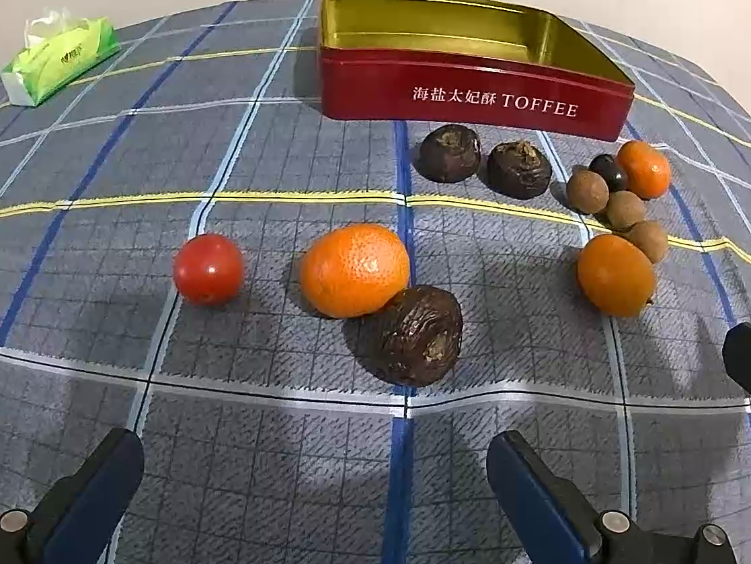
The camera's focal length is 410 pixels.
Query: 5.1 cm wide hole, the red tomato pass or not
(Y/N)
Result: Y
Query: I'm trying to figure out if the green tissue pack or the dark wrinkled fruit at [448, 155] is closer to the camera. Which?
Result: I'd say the dark wrinkled fruit.
